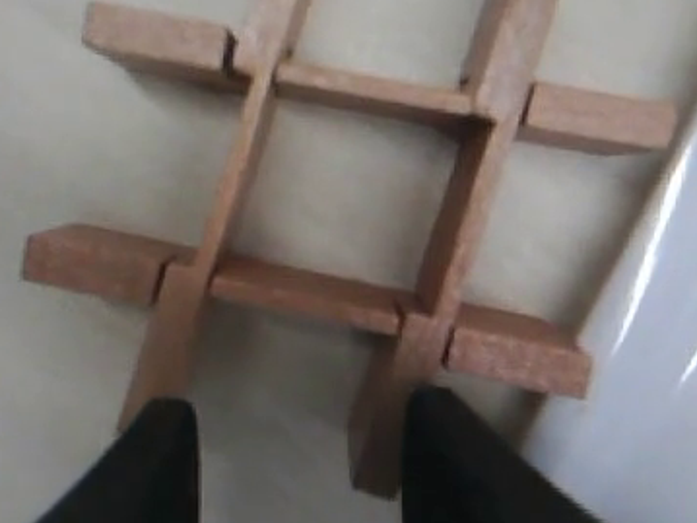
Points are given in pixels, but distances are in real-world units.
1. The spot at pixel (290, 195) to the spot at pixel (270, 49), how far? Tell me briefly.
About 29 mm, straight-line.
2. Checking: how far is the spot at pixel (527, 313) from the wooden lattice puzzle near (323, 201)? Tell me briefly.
36 mm
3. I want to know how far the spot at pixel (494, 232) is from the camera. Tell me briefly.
I'd say 150 mm.
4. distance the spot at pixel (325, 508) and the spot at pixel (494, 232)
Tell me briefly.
Best guess: 51 mm.
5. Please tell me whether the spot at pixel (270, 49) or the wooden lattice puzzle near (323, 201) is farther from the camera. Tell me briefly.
That's the wooden lattice puzzle near (323, 201).
